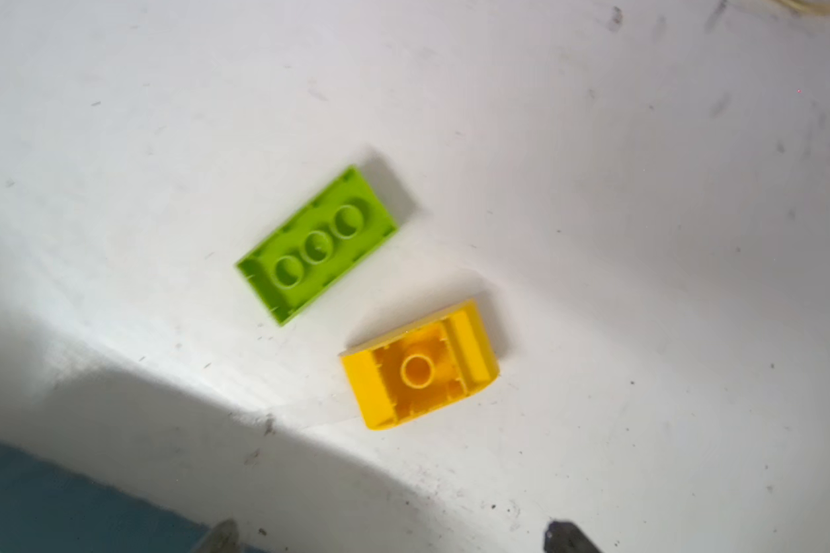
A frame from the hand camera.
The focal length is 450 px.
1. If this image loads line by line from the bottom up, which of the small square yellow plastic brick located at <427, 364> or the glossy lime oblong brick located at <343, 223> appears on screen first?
The small square yellow plastic brick.
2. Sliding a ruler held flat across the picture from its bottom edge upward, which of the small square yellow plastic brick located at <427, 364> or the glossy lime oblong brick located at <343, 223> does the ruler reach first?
The small square yellow plastic brick.
